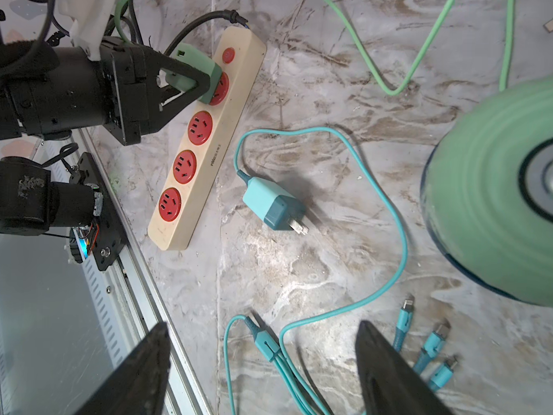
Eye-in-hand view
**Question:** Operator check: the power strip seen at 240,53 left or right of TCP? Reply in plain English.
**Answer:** To reach the power strip seen at 240,53, the hand has to go left.

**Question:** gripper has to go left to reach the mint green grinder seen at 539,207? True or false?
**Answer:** False.

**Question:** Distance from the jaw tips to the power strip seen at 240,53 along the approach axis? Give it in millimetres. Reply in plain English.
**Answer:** Along where the gripper points, the separation between its tips and the power strip seen at 240,53 is 255 millimetres.

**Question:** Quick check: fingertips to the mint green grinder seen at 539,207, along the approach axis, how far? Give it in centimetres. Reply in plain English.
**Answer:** Along the gripper's pointing direction, the mint green grinder seen at 539,207 lies ahead of the fingertips by 1.5 centimetres.

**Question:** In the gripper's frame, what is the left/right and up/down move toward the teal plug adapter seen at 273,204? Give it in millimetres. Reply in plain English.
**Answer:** In the gripper frame, pointing the fingers straight at the teal plug adapter seen at 273,204 calls for a shift of 6 millimetres right and 29 millimetres down.

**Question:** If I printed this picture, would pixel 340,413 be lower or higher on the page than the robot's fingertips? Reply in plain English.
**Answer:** In the picture, pixel 340,413 appears lower than the robot's fingertips.

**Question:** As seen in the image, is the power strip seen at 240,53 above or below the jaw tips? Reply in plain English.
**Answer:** The power strip seen at 240,53 appears above the jaw tips in the image.

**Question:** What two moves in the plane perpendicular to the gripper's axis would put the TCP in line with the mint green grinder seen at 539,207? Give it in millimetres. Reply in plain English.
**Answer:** In the end effector's frame, pointing the fingers straight at the mint green grinder seen at 539,207 calls for a shift of 91 millimetres right and 40 millimetres up.

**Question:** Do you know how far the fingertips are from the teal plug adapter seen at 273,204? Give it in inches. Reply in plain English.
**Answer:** Straight-line range from the fingertips to the teal plug adapter seen at 273,204: 5.3 inches.

